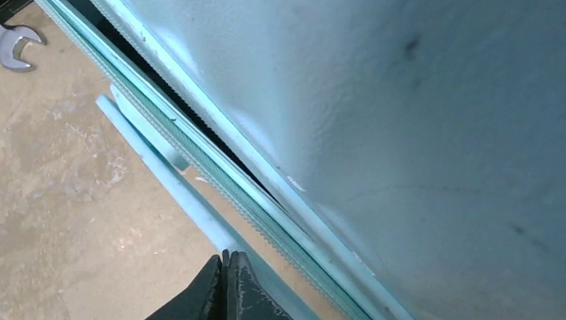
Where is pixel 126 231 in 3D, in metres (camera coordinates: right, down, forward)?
(-0.098, 0.045, 0.246)

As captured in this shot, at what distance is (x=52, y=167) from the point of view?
0.258 metres

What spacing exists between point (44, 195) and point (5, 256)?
0.153 ft

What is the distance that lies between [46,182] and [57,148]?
24mm

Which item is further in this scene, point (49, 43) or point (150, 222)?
point (49, 43)

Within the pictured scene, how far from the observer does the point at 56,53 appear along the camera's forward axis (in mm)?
275

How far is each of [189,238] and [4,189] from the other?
13.3 centimetres

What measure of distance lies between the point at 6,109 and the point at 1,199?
0.206ft

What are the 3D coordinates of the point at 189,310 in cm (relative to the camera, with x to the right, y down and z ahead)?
(-2.0, 3.2, 8.4)

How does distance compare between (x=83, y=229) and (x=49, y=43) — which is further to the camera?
(x=49, y=43)

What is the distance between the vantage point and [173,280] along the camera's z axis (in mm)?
238

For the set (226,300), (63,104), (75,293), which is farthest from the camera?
(63,104)

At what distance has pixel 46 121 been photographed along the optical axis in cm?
26.5

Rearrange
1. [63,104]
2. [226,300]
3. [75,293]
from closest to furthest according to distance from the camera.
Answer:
1. [226,300]
2. [75,293]
3. [63,104]

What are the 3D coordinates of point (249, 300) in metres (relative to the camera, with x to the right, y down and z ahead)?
(-0.008, 0.032, 0.091)

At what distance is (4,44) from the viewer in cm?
27.4

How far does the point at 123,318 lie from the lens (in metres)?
0.235

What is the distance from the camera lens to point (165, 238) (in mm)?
244

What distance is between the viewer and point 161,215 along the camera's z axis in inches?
9.72

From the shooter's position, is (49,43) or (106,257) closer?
(106,257)

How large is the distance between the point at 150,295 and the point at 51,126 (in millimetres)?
132

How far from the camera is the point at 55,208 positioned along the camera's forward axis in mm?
252

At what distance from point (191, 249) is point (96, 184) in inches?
3.03
